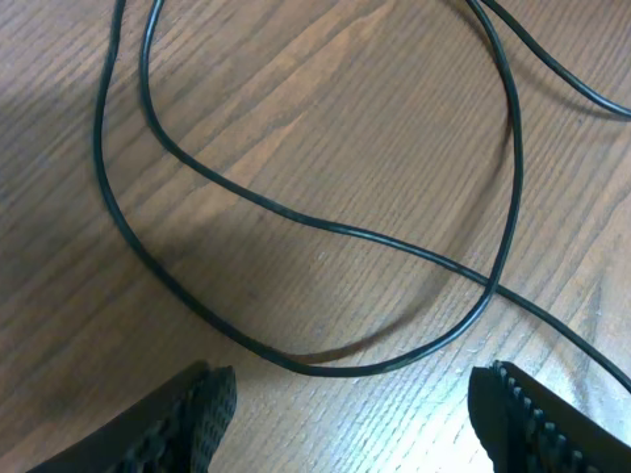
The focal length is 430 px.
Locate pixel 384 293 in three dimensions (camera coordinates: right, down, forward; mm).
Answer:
(35, 29, 212)

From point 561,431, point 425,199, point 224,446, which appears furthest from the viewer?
point 425,199

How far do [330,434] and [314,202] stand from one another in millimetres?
112

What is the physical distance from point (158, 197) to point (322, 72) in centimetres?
11.2

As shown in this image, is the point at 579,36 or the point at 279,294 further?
the point at 579,36

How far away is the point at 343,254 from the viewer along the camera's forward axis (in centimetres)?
21.7

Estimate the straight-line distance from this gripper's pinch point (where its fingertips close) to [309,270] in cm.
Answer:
12.2

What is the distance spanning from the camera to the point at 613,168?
0.227m

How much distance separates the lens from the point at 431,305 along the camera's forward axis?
0.690ft

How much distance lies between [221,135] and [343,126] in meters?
0.066

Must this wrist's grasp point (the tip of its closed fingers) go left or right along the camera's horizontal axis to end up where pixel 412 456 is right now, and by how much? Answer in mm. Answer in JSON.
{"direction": "right", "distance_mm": 37}

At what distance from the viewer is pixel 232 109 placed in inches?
9.28

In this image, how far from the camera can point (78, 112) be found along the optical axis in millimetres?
236

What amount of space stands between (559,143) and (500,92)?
45 millimetres

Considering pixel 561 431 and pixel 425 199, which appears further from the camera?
pixel 425 199

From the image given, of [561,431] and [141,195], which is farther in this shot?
[141,195]

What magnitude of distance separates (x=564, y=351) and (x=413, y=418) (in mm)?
84

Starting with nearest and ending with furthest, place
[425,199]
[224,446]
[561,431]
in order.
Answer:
[561,431] < [224,446] < [425,199]

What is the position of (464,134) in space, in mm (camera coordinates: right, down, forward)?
(84, -57, 232)

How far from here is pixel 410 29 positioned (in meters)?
0.248

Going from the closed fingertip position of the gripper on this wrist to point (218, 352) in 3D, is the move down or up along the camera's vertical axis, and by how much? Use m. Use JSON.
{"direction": "down", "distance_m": 0.021}

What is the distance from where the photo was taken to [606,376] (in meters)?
0.201

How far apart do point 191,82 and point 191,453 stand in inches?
8.02

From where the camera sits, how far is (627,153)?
0.753 feet

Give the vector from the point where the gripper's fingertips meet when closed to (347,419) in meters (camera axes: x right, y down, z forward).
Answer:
(0.008, 0.052, 0.104)

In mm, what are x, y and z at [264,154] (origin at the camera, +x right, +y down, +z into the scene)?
(-26, -44, 230)

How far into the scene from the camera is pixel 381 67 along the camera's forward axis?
24.2 cm
